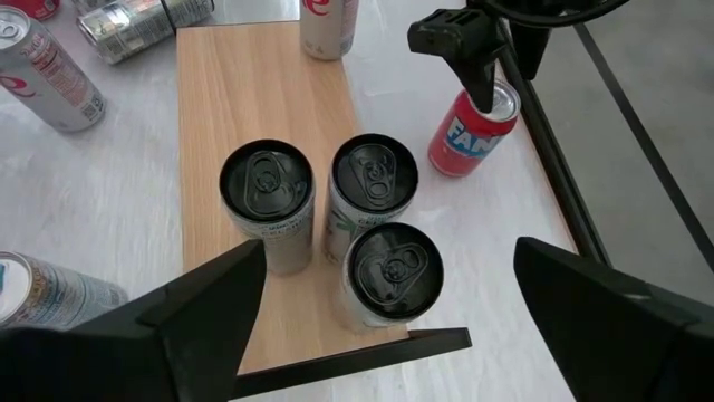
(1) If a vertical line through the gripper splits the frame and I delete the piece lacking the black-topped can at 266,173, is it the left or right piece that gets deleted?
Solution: Right.
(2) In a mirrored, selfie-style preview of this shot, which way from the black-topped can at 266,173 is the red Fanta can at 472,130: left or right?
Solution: Left.
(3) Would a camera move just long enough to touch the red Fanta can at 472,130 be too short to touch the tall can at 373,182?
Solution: No.
